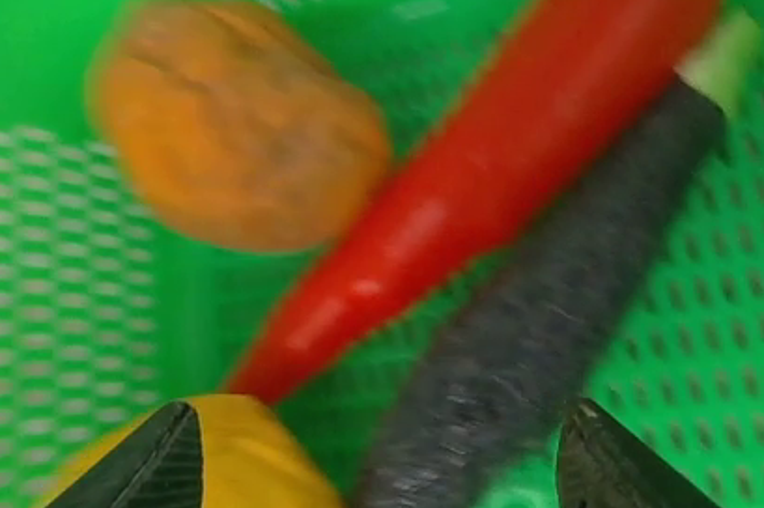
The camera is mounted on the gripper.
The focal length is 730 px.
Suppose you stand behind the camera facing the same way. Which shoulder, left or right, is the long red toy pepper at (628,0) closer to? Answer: Right.
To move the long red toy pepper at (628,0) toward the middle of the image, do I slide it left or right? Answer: Left.
